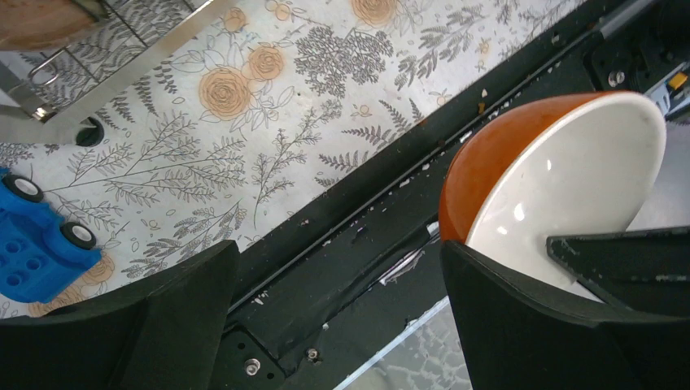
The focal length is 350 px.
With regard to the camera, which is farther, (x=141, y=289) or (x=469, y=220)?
(x=469, y=220)

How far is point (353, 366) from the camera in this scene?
33.4 centimetres

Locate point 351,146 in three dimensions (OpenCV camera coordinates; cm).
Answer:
(0.4, -4.6, 30.7)

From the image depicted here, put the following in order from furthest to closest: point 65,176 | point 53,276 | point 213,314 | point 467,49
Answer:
point 467,49 > point 65,176 > point 53,276 > point 213,314

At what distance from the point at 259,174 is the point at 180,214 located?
73 mm

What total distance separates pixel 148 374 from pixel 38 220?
9.47 inches

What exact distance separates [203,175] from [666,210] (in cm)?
49.3

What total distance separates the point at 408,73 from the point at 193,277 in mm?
265

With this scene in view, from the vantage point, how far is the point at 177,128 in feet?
0.905

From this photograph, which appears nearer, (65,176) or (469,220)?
(469,220)

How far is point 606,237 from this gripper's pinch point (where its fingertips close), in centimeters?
14.3

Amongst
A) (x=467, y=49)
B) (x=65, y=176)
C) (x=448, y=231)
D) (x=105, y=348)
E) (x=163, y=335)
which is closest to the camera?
(x=105, y=348)

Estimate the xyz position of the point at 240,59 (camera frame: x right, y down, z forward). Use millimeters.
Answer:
(-85, -111, 278)

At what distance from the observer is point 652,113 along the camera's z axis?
0.463 ft

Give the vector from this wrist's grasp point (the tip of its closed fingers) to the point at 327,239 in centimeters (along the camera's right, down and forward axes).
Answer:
(-1.5, 1.8, 16.6)

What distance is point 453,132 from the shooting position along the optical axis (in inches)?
12.92

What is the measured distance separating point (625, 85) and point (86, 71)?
483 millimetres

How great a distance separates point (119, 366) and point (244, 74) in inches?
9.94

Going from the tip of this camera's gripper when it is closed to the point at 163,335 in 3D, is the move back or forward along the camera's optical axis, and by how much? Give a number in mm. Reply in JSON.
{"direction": "back", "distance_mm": 63}

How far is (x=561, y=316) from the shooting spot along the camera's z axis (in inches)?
2.67

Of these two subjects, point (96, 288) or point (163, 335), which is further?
point (96, 288)

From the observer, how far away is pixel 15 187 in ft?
0.786

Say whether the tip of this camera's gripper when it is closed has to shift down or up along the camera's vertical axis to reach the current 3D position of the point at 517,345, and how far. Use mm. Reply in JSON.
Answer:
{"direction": "down", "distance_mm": 17}

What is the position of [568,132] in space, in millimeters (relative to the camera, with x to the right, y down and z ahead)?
(109, -33, 171)

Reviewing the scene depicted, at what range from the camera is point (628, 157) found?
0.546 feet

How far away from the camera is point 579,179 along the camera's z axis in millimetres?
186

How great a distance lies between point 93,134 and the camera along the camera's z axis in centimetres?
25.9
